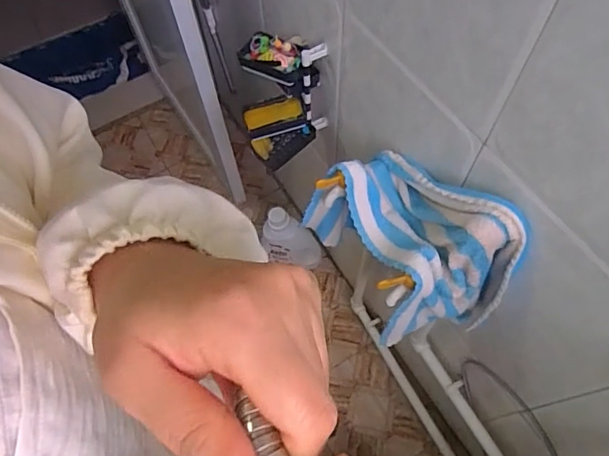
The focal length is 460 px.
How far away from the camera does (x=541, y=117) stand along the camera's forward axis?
464 millimetres

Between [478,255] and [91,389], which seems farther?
[478,255]

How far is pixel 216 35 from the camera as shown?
4.264 ft

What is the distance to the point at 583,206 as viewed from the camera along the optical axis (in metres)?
0.475

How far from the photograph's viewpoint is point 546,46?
0.410m

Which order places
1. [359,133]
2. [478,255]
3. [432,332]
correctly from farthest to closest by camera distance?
[432,332] > [359,133] > [478,255]

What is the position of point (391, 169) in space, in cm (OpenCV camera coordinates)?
(13.1, -8.8, 69.9)

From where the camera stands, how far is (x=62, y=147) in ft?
1.061

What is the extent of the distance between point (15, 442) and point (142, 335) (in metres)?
0.091

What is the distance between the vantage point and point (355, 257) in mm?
1340

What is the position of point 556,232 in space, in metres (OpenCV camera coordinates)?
(0.280, 0.005, 0.521)

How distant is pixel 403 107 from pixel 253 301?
58.6cm

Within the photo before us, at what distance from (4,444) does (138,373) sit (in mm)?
86

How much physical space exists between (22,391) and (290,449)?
0.398ft

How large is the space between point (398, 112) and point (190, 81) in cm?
123.2

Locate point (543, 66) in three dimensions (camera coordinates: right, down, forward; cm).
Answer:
(21.7, -14.7, 42.6)

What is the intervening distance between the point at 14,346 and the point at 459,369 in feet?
2.941

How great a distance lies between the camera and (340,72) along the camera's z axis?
798mm

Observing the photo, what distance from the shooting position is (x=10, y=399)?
184 mm

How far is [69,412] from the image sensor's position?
20.6cm

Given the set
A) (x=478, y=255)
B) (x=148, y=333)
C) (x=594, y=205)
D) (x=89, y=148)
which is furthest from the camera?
(x=478, y=255)

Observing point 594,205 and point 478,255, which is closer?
point 594,205

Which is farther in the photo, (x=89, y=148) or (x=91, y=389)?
(x=89, y=148)
